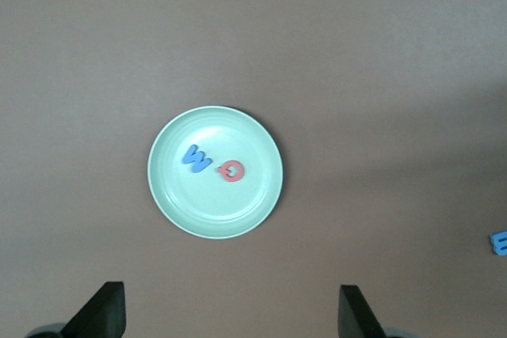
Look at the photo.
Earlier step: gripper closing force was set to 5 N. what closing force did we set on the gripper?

It was set to 5 N.

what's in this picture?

A pale green plate holding a blue letter and a red letter sits on a plain brownish-grey surface, with another blue piece at the right edge and dark gripper fingers at the bottom.

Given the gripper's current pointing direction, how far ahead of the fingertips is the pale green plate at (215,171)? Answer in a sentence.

That'd be 16 inches.

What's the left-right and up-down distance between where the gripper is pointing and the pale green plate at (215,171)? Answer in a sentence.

Correction is 2 inches to the left and 1 inch up.

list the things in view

plate, letter pieces, gripper fingers

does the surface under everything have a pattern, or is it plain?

It's plain, with no obvious pattern.

